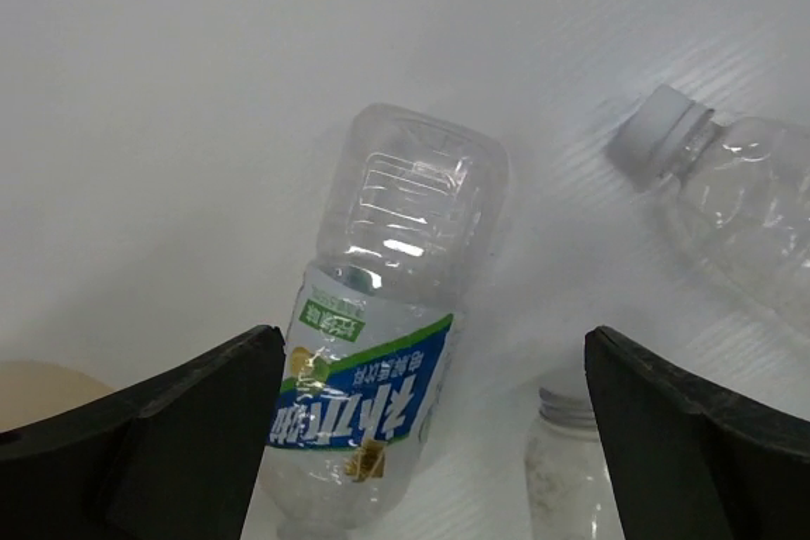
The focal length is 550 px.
Operator: With 12 o'clock as straight ahead, which is closer to the direction of the white cap seen at x=670, y=116 for a viewer in front of the camera looking back at it: 3 o'clock or 9 o'clock?
Robot: 9 o'clock
Operator: Where would you grab the white cap seen at x=670, y=116, its right or left side, to pull it out toward the nearest side edge of the image?
Robot: Right
